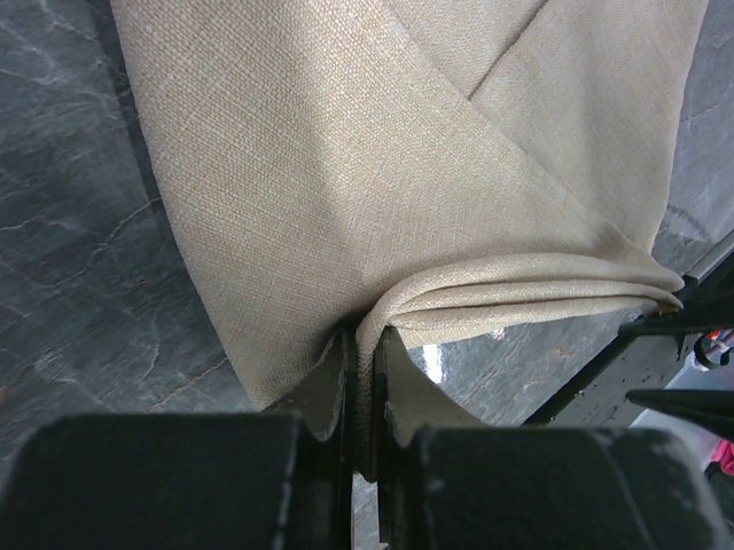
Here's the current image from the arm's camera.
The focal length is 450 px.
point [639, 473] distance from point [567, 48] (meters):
0.182
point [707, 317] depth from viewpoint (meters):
0.184
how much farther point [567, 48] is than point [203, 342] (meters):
0.042
